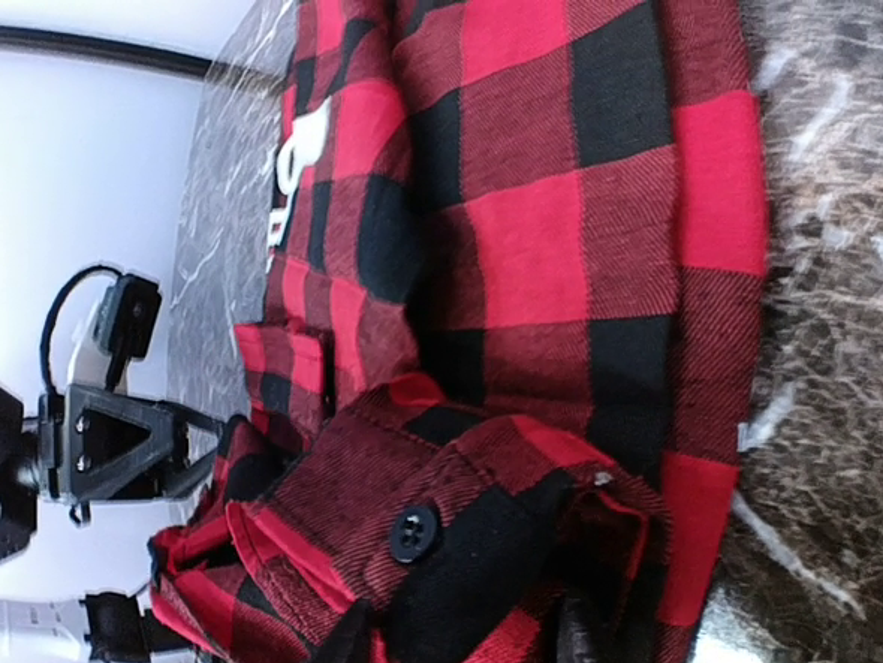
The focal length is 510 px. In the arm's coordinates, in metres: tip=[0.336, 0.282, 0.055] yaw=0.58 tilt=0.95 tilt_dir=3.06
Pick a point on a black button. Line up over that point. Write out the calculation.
Black button: pixel (413, 532)
Where the gripper would land: (467, 620)
Offset right in the image ≈ -0.007 m
Offset up in the image ≈ 0.019 m
Image right, in the arm's axes = (cos(yaw), sin(yaw)) = (cos(0.58), sin(0.58)) = (0.836, 0.548)
Image up, in the arm's axes = (-sin(yaw), cos(yaw)) = (-0.548, 0.836)
Move = offset right × image right + offset up × image up = -0.007 × (0.836, 0.548) + 0.019 × (-0.548, 0.836) = (-0.016, 0.012) m
Target = tip + move = (0.336, 0.282) + (-0.016, 0.012) = (0.320, 0.294) m
Length of the move = √((-0.016)² + 0.012²) = 0.02000 m
Already lined up (within 0.02 m)? 0.02000 ≥ 0.02, so no
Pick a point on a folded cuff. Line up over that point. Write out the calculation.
Folded cuff: pixel (494, 509)
Where the gripper would land: (467, 620)
Offset right in the image ≈ 0.006 m
Offset up in the image ≈ 0.024 m
Image right, in the arm's axes = (cos(yaw), sin(yaw)) = (cos(0.58), sin(0.58)) = (0.836, 0.548)
Image up, in the arm's axes = (-sin(yaw), cos(yaw)) = (-0.548, 0.836)
Move = offset right × image right + offset up × image up = 0.006 × (0.836, 0.548) + 0.024 × (-0.548, 0.836) = (-0.008, 0.023) m
Target = tip + move = (0.336, 0.282) + (-0.008, 0.023) = (0.328, 0.305) m
Length of the move = √((-0.008)² + 0.023²) = 0.024 m
Already lined up (within 0.02 m)? 0.024 ≥ 0.02, so no
